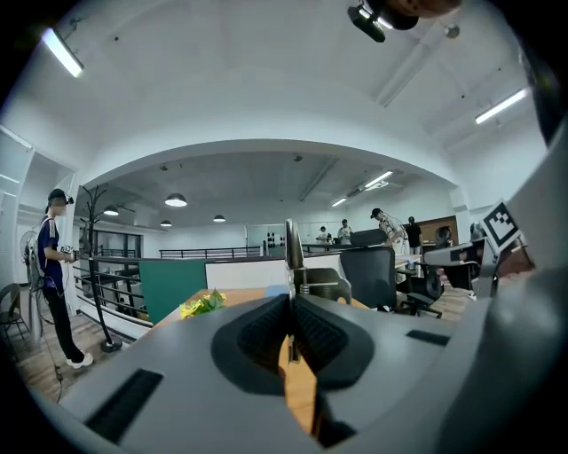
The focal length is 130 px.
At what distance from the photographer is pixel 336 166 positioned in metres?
3.72

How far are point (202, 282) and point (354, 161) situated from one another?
436.9 cm

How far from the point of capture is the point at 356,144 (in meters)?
1.33

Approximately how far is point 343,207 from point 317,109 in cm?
503.1

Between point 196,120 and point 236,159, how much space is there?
207.9 centimetres

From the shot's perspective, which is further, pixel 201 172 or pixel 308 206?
pixel 308 206

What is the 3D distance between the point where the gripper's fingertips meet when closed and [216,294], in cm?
46.2

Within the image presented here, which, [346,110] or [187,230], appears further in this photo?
[187,230]

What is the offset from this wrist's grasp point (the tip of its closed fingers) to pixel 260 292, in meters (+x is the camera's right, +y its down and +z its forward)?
(-0.175, 0.401, 0.757)

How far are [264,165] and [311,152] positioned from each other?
250.2 cm

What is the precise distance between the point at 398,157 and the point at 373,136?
0.48m

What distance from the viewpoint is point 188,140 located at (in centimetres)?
108.8

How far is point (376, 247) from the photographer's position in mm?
1059

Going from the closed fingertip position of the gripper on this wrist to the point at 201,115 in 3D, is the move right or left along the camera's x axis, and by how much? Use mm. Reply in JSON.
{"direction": "left", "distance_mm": 1000}

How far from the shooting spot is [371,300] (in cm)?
90.2

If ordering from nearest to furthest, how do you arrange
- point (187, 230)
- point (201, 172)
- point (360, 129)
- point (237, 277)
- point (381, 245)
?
point (237, 277), point (381, 245), point (360, 129), point (201, 172), point (187, 230)

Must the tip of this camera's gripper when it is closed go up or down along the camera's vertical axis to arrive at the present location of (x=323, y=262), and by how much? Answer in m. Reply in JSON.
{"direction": "down", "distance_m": 0.238}

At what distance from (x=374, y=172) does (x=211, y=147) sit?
4.85 m

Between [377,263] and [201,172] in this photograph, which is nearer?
[377,263]

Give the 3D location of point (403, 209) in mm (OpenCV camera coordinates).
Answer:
(4133, -606, 3729)

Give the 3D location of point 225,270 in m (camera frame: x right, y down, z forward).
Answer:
(-0.446, 0.335, 0.943)

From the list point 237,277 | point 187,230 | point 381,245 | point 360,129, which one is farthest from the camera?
point 187,230

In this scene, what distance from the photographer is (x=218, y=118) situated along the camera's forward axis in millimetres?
1174

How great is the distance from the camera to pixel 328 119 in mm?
1356

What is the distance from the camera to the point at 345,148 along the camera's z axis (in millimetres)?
1335

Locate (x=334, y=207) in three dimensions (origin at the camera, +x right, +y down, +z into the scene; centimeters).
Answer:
(223.8, -86.6, 578.8)

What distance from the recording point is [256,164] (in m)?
3.48
